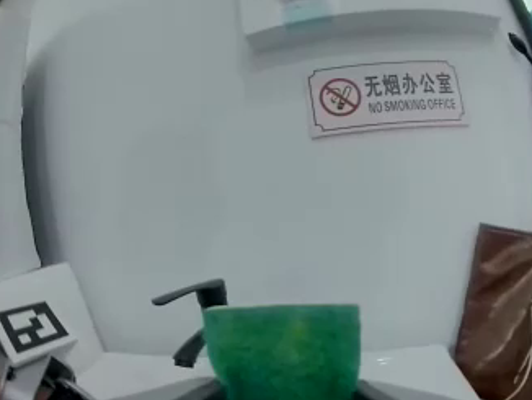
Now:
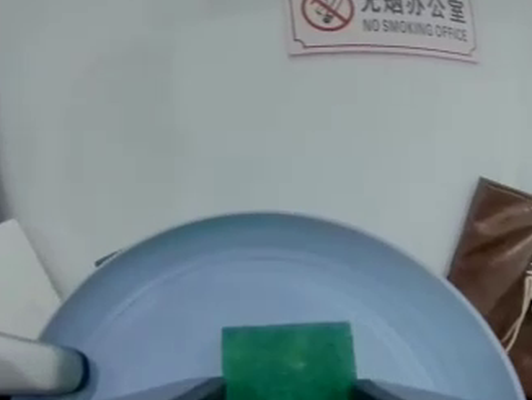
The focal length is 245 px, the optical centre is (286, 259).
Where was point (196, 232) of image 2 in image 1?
moved
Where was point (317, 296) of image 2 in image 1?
hidden
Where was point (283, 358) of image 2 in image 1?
moved
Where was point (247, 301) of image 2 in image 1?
hidden
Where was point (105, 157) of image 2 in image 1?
[158, 217]
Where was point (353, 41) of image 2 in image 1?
[362, 122]
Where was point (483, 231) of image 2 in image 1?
[489, 270]
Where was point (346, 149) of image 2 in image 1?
[362, 211]
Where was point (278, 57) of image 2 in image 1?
[303, 140]
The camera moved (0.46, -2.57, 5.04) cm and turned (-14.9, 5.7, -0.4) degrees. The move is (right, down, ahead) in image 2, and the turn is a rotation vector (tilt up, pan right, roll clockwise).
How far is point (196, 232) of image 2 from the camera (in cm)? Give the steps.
Same point in image 1: it moved, so can't triangulate
Depth ≈ 14.2 cm
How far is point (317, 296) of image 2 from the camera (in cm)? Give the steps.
Same point in image 1: hidden, so can't triangulate
Depth ≈ 13.0 cm
